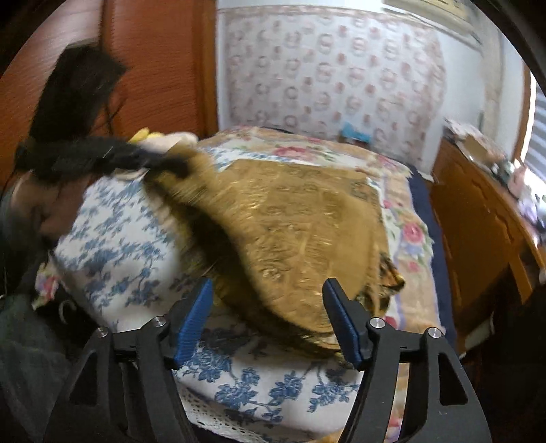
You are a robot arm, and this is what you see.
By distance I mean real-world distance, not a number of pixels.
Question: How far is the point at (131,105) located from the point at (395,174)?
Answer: 61.7 in

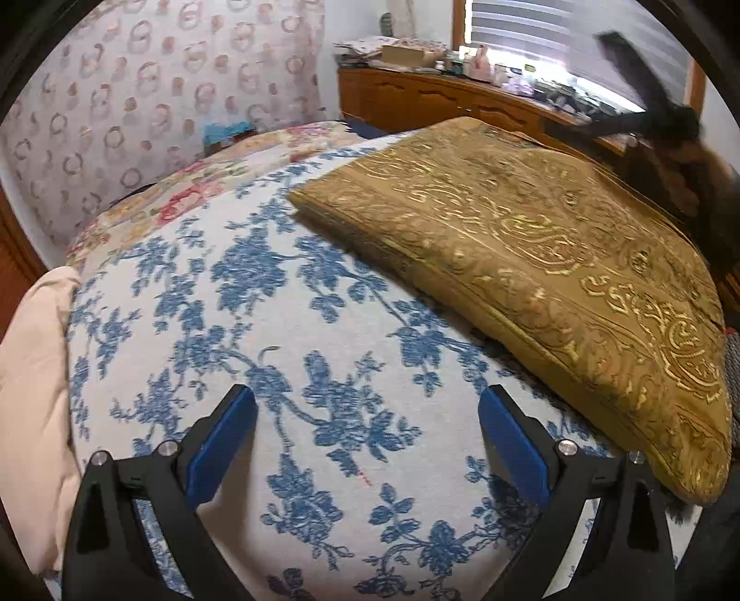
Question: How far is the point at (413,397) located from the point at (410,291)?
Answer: 2.4 in

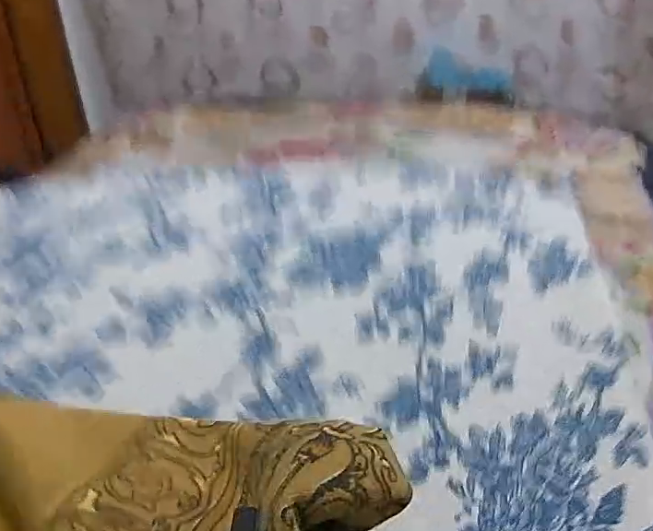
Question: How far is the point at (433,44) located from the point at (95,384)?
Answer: 77.3 in

